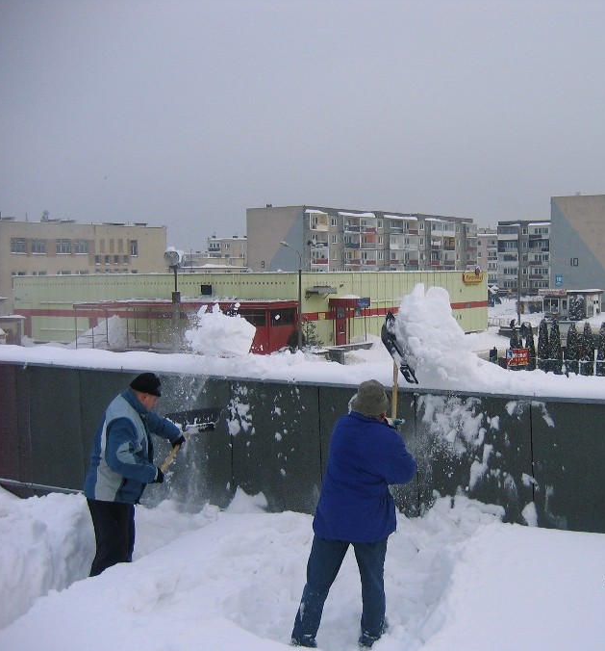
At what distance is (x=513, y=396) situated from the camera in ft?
14.6

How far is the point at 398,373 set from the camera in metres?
4.87

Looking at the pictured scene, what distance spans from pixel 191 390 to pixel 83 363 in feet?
3.82

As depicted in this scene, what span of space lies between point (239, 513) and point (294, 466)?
1.81 ft

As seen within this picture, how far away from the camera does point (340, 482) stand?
376cm

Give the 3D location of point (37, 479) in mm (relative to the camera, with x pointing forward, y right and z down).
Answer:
(6468, -2305, 1332)

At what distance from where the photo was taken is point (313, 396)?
201 inches

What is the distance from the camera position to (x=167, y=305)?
37498 mm

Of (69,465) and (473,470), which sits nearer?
(473,470)

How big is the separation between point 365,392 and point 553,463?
53.6 inches

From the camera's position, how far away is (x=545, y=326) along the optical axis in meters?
32.5

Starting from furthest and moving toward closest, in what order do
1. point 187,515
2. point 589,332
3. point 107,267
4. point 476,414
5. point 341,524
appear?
1. point 107,267
2. point 589,332
3. point 187,515
4. point 476,414
5. point 341,524

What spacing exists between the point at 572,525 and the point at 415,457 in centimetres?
100

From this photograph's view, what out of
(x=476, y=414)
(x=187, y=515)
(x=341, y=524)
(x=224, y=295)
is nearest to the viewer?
(x=341, y=524)

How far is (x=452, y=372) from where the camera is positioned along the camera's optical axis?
15.2 ft

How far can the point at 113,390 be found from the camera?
5.97m

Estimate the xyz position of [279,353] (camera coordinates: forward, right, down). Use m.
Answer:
(5.96, -0.18, 0.23)

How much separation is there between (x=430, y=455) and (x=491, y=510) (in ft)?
1.63

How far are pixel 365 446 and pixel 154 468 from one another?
1.49m

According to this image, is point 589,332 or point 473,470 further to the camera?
point 589,332

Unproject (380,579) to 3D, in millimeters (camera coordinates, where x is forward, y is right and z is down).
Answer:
(3790, 396, 1290)

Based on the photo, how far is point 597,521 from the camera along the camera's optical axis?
4.21 m

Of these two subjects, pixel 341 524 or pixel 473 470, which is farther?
pixel 473 470
